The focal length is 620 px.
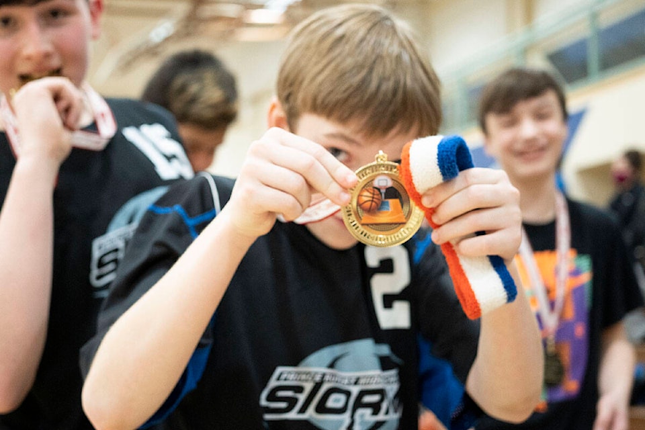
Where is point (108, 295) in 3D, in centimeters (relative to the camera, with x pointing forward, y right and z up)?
(124, -43, -16)

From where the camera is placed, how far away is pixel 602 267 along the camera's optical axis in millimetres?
2566

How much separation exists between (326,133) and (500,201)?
383 mm

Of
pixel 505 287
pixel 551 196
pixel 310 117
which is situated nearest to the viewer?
pixel 505 287

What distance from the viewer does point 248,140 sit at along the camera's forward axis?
16.1 metres

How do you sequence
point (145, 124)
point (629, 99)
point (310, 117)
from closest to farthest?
point (310, 117), point (145, 124), point (629, 99)

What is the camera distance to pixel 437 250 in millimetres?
1512

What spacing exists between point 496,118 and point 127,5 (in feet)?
42.6

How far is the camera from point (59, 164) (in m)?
1.52

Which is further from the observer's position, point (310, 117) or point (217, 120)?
point (217, 120)

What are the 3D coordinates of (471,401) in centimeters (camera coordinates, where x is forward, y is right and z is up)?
(148, 36, -44)

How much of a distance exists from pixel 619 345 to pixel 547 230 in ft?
1.76

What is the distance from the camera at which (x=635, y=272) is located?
2.71 meters

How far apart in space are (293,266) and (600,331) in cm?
167

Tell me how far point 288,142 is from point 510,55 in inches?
428

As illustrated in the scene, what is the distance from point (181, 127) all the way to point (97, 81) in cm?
1628

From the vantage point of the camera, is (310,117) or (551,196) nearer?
(310,117)

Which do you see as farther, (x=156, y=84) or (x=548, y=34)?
(x=548, y=34)

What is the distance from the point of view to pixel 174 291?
1.06 metres

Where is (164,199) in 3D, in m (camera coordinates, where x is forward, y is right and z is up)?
(1.38, -0.35, 0.04)

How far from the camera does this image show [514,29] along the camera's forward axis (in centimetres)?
1111

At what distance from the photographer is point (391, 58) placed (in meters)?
1.31

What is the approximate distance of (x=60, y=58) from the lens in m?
1.59
